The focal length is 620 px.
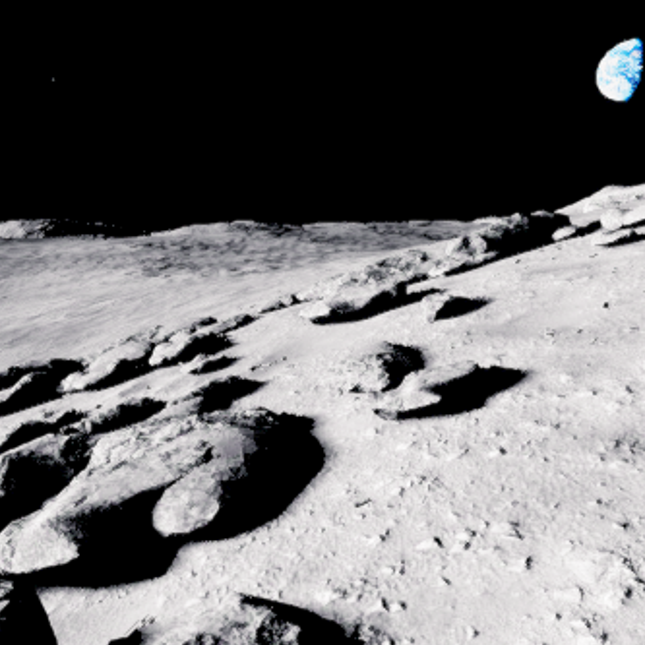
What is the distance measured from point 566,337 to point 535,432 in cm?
153

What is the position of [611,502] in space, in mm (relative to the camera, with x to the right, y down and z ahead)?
(1043, 630, 2636)

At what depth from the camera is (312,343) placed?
7.18 meters

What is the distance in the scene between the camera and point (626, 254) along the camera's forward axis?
6.83 meters

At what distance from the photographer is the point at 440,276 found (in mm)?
9166

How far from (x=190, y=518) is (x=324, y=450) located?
3.32 feet

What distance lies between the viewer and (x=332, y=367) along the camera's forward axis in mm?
5890

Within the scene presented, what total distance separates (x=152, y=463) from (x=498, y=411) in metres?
1.98

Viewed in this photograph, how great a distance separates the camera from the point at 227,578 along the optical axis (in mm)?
2888

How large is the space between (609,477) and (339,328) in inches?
193

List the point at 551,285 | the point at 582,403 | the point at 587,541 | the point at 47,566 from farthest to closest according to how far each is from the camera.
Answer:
the point at 551,285 > the point at 582,403 > the point at 47,566 > the point at 587,541

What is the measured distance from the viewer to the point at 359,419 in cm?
432

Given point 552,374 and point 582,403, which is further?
point 552,374

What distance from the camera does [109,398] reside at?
7583mm

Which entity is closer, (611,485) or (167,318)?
(611,485)

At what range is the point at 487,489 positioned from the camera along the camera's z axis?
2.99m

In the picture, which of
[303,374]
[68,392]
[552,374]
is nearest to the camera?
[552,374]

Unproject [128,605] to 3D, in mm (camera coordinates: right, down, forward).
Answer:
(-876, 1217, 2917)

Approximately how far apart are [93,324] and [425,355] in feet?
51.5

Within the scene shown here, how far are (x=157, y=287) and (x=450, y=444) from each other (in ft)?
93.9

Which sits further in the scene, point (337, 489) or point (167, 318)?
point (167, 318)

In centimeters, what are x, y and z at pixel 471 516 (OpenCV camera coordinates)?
(58, 75, 281)

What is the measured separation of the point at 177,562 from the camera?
3150 mm
